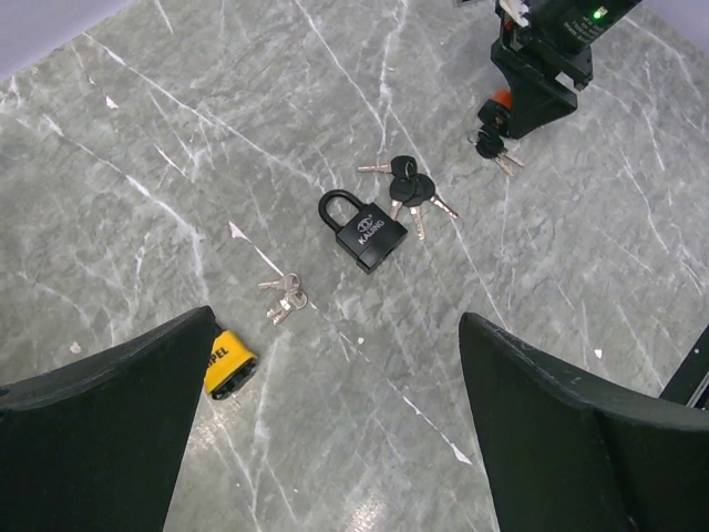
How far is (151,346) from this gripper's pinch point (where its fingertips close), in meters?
0.06

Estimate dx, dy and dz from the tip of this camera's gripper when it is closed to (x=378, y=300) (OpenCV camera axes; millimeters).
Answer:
(31, 14, 278)

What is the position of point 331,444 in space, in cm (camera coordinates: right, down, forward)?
(-1.9, 15.8, 38.8)

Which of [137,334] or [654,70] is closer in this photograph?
[137,334]

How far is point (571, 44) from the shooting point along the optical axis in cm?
37.5

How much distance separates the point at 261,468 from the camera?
0.38 metres

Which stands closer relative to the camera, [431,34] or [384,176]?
[384,176]

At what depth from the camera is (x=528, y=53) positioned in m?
0.39

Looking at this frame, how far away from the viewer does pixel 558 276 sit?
455mm

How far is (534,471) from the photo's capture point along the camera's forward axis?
8.6 centimetres

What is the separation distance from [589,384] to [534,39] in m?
0.38

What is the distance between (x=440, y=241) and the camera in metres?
0.45

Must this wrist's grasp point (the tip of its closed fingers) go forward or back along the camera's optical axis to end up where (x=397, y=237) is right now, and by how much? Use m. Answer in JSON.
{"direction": "forward", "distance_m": 0.271}

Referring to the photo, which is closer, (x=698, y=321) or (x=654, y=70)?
(x=698, y=321)

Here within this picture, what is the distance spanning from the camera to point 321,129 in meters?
0.47

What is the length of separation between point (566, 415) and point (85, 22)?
59.1 cm

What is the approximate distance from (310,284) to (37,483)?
1.170 feet

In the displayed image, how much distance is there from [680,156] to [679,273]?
0.489 feet

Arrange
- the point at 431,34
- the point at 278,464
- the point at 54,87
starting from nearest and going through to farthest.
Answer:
the point at 278,464
the point at 54,87
the point at 431,34

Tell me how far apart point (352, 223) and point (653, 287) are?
335 mm

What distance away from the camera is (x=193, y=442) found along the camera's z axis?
1.233 feet

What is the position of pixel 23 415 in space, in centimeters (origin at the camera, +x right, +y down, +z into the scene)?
(-5.0, 2.2, 6.5)

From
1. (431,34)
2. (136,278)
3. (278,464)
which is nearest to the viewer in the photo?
(278,464)

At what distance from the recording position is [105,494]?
8.6 cm

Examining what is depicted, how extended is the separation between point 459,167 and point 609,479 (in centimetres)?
44.5

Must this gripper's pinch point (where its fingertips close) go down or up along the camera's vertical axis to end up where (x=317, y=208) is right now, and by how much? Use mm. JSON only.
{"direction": "up", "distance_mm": 79}

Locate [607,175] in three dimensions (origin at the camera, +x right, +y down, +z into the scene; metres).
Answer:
(0.293, -0.107, 0.495)
